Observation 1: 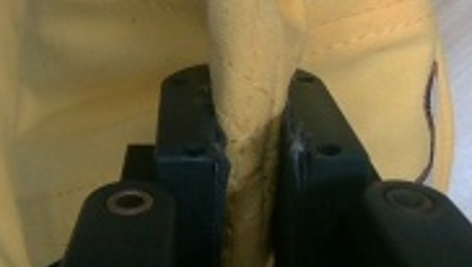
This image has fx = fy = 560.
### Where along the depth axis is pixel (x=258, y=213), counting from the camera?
9.3 centimetres

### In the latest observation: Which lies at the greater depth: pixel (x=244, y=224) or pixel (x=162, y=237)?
pixel (x=244, y=224)

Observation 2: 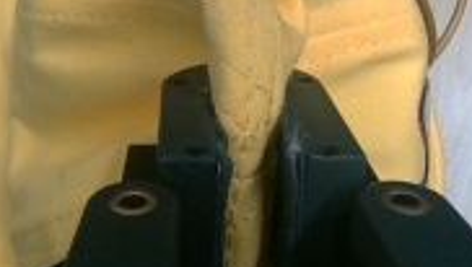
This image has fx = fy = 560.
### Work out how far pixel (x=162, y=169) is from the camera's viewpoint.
8.0 centimetres

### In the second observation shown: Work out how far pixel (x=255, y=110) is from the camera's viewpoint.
9.1 centimetres

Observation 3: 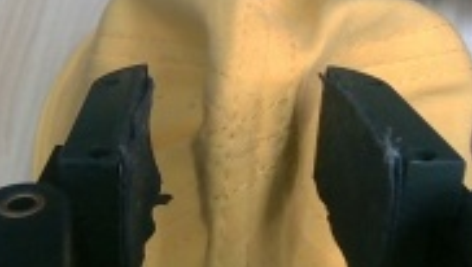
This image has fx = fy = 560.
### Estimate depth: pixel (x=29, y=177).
42.1 centimetres

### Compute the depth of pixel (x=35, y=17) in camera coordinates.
44.0 centimetres

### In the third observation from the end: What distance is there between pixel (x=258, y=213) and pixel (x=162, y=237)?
2.8 centimetres

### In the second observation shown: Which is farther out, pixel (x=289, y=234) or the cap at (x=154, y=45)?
the cap at (x=154, y=45)

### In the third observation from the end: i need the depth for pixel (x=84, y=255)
6.3 centimetres

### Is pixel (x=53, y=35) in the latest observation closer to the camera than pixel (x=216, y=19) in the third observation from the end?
no

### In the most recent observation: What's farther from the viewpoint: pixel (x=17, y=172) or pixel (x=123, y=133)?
pixel (x=17, y=172)

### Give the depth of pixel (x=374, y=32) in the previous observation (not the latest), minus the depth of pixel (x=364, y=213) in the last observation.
5.5 centimetres

